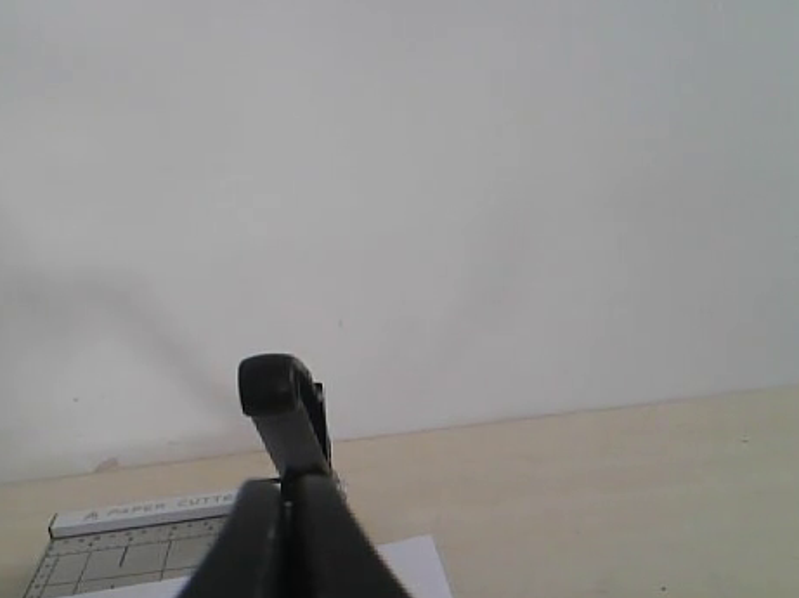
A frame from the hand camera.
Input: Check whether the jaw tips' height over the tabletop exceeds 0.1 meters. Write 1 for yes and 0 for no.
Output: 1
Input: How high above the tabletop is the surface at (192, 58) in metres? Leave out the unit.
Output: 0.310
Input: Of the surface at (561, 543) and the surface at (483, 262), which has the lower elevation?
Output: surface at (561, 543)
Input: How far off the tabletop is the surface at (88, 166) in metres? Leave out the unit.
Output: 0.248
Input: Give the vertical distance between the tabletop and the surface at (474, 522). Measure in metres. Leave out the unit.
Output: 0.000
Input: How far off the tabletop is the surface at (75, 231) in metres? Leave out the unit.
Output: 0.202
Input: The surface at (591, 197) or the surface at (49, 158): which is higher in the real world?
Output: surface at (49, 158)
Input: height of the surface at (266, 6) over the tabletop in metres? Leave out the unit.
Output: 0.334
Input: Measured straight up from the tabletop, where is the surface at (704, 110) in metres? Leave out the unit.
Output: 0.217
